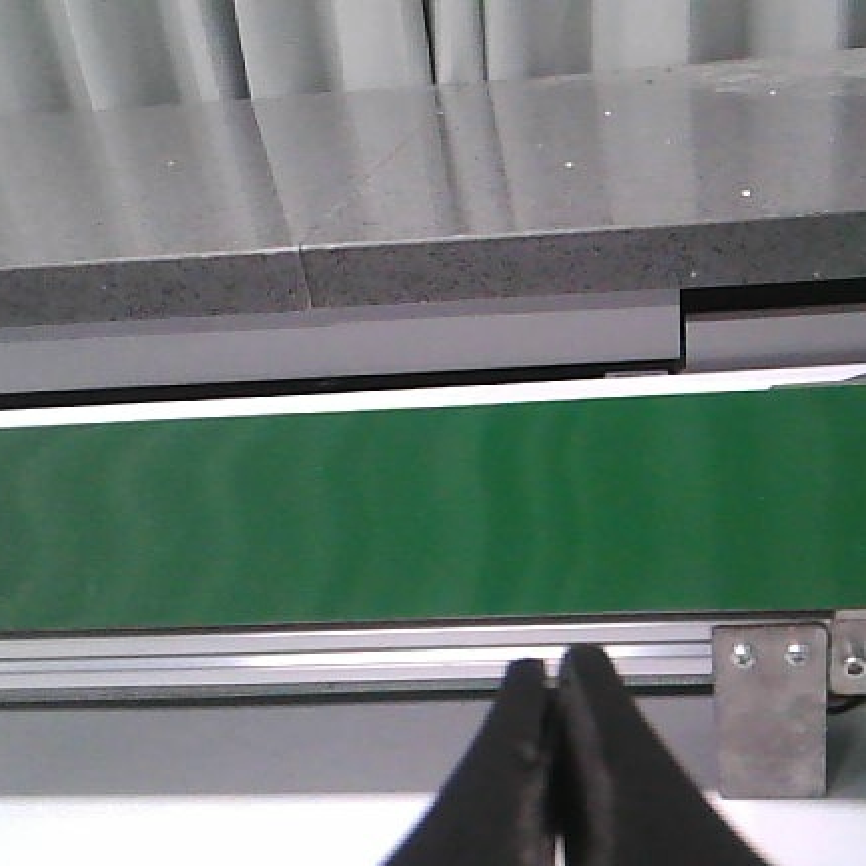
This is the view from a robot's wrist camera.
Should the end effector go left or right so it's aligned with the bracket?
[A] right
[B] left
A
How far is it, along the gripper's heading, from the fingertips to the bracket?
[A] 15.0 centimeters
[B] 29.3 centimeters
A
